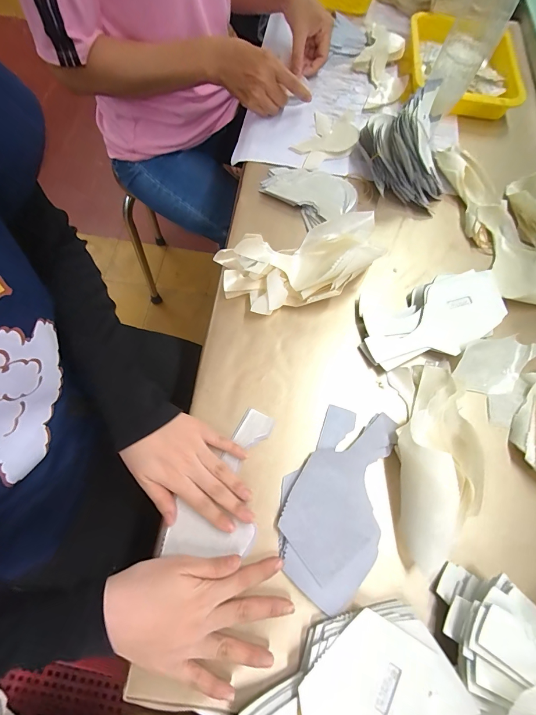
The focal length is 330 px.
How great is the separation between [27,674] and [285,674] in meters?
0.529

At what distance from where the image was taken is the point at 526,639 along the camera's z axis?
0.275m

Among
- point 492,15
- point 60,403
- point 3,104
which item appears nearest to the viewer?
point 3,104

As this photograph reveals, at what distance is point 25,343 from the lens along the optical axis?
27.1cm

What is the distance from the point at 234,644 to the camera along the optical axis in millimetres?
298

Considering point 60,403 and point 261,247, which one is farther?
point 261,247

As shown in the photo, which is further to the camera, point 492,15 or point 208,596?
point 492,15

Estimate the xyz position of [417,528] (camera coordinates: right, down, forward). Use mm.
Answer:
(150, 172, 331)

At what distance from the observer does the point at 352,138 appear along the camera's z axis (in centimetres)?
53.0

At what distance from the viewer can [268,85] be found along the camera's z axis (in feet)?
1.662

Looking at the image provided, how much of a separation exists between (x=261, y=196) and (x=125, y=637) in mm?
543

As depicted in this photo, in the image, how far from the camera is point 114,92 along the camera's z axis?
1.762 ft

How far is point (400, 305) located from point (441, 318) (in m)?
0.053

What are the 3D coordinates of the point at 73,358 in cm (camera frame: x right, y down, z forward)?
(-19.2, 0.1, 32.5)

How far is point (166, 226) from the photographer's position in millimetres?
1184

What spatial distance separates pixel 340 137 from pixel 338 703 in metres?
0.705

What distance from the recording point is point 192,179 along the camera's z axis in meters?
0.684

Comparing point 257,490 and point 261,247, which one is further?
point 261,247

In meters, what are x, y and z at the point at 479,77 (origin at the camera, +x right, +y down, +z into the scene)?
(0.361, -0.479, 0.564)

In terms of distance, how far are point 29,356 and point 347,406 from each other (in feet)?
1.071

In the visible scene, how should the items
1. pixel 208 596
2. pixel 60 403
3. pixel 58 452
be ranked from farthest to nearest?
1. pixel 58 452
2. pixel 60 403
3. pixel 208 596

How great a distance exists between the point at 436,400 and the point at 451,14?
71.7cm

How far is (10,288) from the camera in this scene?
25.0 cm
